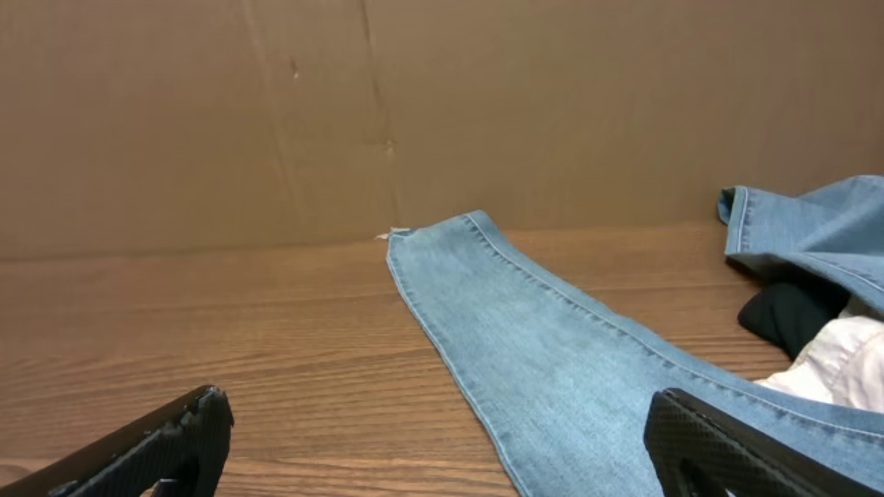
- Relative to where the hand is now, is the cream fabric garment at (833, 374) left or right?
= right
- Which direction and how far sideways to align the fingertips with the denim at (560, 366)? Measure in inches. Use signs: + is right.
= 3.9
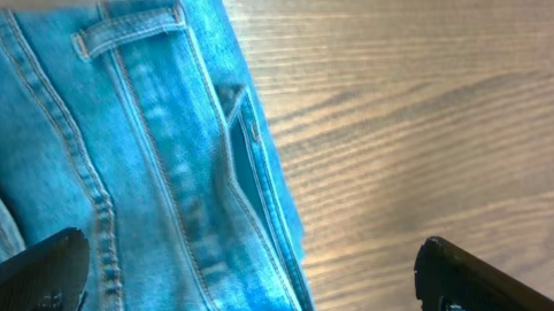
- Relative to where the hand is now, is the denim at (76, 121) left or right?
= left
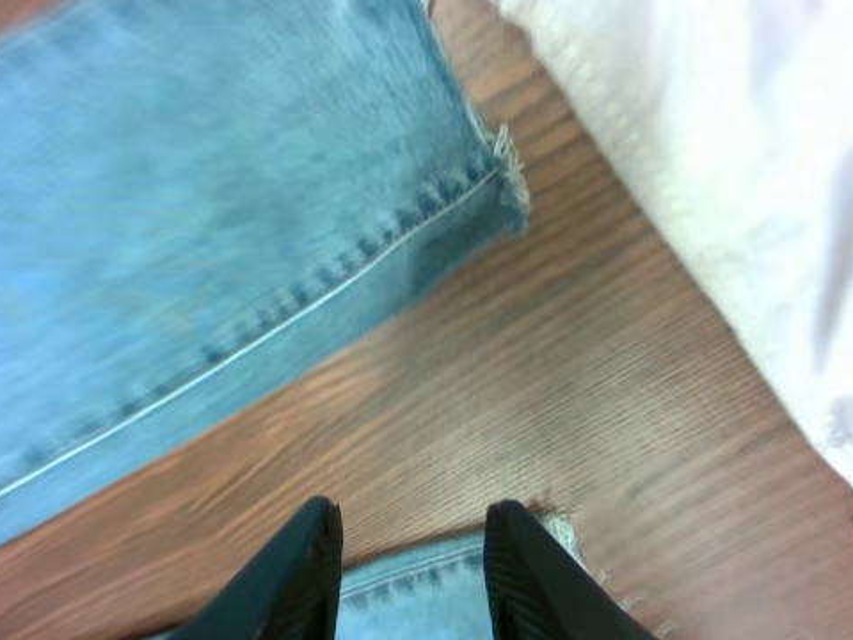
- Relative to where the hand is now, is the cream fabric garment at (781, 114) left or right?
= right
